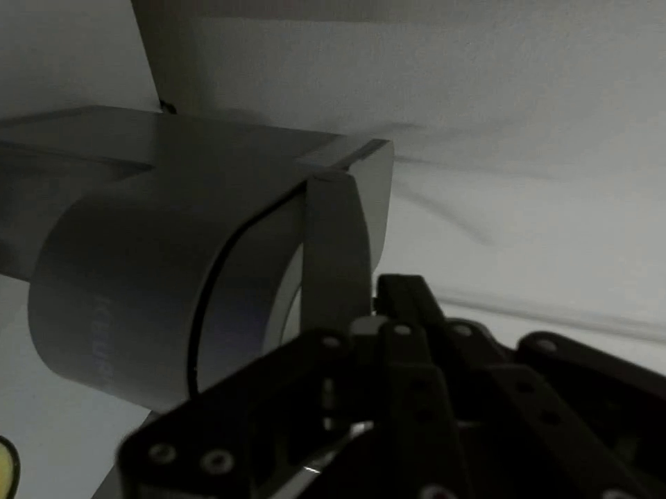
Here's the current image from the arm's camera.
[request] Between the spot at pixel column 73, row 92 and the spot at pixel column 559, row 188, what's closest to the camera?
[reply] The spot at pixel column 73, row 92
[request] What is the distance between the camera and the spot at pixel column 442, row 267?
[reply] About 80.3 centimeters
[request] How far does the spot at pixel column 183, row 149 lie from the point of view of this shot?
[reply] About 33.2 centimeters
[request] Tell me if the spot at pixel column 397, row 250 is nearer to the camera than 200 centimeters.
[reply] Yes
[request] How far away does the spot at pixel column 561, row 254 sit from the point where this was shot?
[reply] About 72.5 centimeters
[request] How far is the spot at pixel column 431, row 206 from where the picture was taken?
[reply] About 74.6 centimeters
